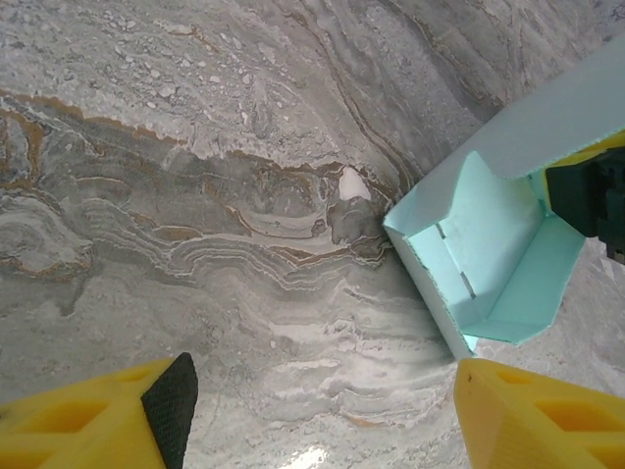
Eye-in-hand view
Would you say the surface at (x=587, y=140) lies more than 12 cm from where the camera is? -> yes
